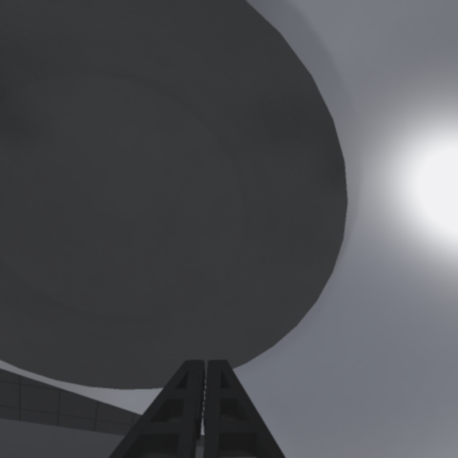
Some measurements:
how much to move the arm left or right and up or down so it lines up with the plate near [134, 186]
0.039 m to the left / 0.019 m up
how much to move the arm left or right and up or down so it lines up with point [52, 27]
0.058 m to the left / 0.086 m up
From the fingertips, how far forward (along the gripper axis) is the plate near [134, 186]?
0.091 m
Point [85, 285] on the left side of the tool? (yes/no)
yes
Distance between end-effector fingertips and point [8, 277]?
0.146 m
Approach-axis distance from fingertips to point [85, 285], please.
0.090 m
